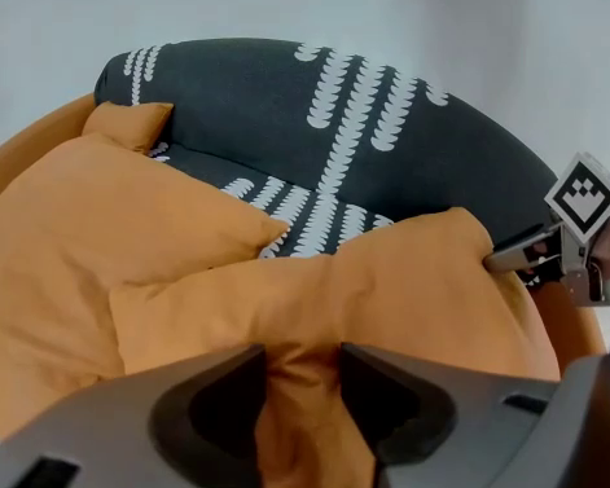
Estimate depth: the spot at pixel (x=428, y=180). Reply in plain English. Along the camera's viewing axis, the spot at pixel (x=428, y=180) is 35.7 centimetres out.
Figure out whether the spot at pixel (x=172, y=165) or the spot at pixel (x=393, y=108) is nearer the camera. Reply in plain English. Depth-wise, of the spot at pixel (x=393, y=108) and the spot at pixel (x=172, y=165), the nearer is the spot at pixel (x=393, y=108).
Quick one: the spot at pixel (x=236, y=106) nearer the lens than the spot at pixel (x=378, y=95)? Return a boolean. False
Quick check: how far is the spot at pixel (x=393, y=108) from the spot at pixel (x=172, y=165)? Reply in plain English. The segment joining the spot at pixel (x=393, y=108) and the spot at pixel (x=172, y=165) has a length of 51.2 centimetres.
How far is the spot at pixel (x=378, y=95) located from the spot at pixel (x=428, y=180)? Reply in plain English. Between the spot at pixel (x=378, y=95) and the spot at pixel (x=428, y=180), the distance is 19.3 centimetres.
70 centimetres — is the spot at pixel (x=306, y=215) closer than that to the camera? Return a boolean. True
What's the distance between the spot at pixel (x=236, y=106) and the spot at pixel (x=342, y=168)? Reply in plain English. Measured in 3D, the distance from the spot at pixel (x=236, y=106) to the spot at pixel (x=342, y=168) is 27.7 centimetres.
